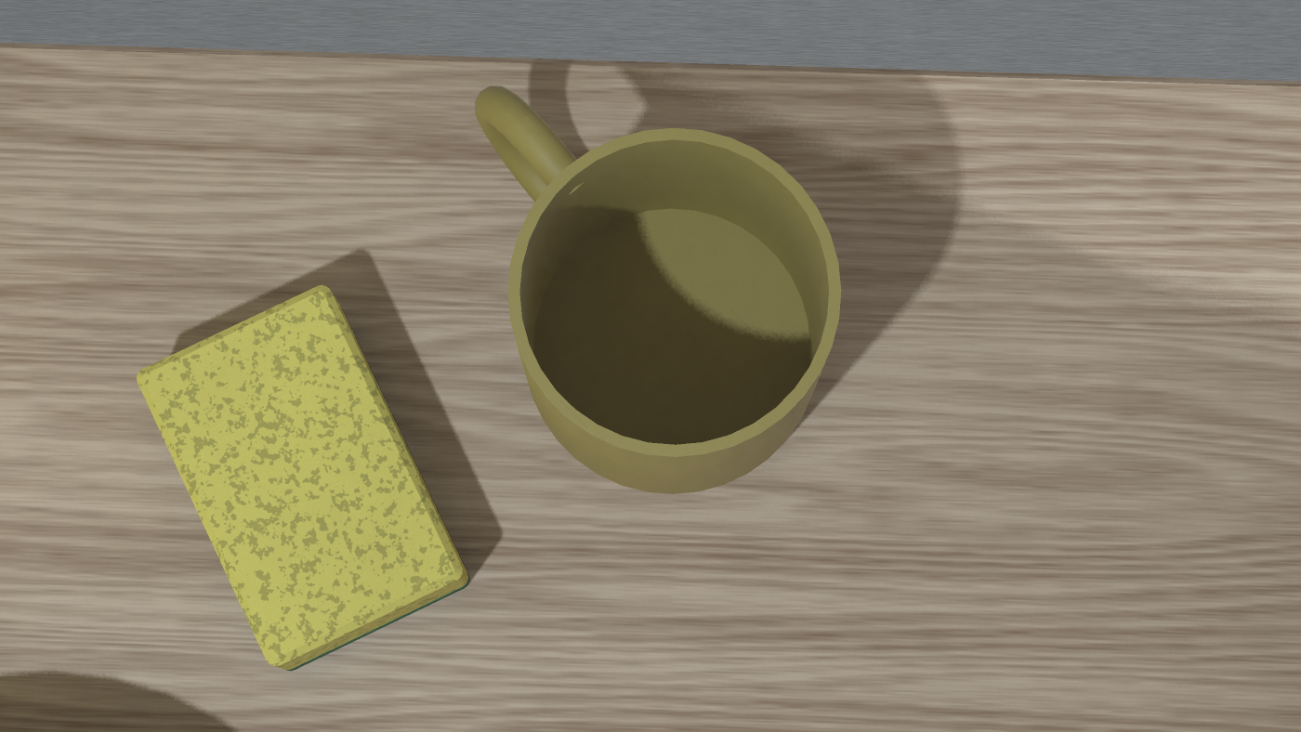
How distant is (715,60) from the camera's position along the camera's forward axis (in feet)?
4.815

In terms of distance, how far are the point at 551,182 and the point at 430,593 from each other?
0.119 meters

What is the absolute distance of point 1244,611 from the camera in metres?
0.813

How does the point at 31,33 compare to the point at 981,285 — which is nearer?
the point at 981,285

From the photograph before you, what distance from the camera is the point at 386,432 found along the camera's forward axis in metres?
0.785

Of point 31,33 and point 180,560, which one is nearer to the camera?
point 180,560

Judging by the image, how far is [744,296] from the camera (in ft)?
2.695

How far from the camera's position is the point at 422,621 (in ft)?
2.667

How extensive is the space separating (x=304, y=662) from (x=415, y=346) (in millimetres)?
92

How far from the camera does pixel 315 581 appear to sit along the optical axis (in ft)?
2.558

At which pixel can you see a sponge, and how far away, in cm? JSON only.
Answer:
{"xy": [302, 479], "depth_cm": 78.4}

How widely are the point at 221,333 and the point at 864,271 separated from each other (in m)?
0.178

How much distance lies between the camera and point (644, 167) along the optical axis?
2.516ft

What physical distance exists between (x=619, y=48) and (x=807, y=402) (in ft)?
2.334

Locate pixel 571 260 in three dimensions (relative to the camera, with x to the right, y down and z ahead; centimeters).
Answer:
(-2.2, -2.9, 82.3)

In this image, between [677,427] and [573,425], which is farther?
[677,427]

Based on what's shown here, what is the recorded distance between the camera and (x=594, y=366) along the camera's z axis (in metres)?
0.819

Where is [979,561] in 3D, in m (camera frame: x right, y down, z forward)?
(0.090, 0.054, 0.815)
